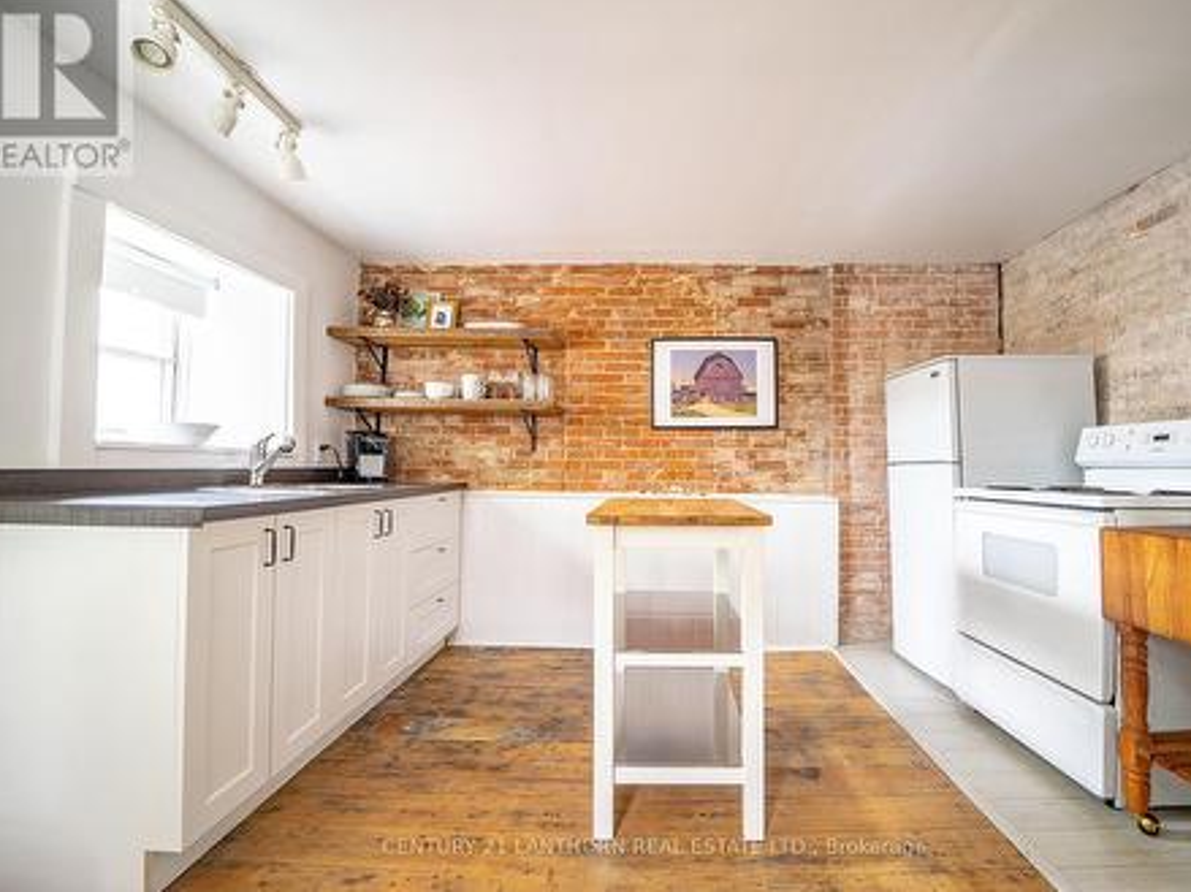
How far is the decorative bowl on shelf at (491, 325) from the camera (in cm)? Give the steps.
Edge pixels: (463, 325), (526, 325)
True span ≈ 36.6 cm
Span in the image = 526 - 463 = 63 px
Focal length ≈ 580 px
Distance from the camera = focal length * true span / span in the image = 580 * 36.6 / 63 = 337.0 cm
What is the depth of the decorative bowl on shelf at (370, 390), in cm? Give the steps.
Edge pixels: (340, 390), (392, 390)
True span ≈ 30.0 cm
Span in the image = 392 - 340 = 52 px
Distance from the camera = focal length * true span / span in the image = 580 * 30.0 / 52 = 334.6 cm
